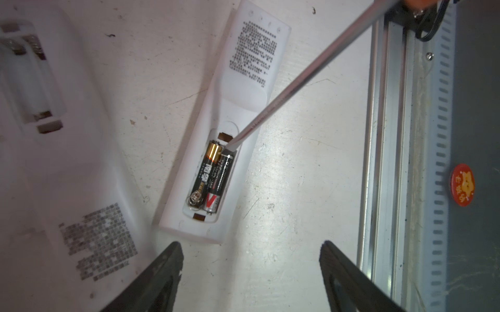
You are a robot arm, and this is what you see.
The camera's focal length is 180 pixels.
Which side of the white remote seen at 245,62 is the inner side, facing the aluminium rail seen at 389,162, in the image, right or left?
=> right
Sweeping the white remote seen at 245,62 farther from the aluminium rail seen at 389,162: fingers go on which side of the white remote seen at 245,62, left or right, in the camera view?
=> right
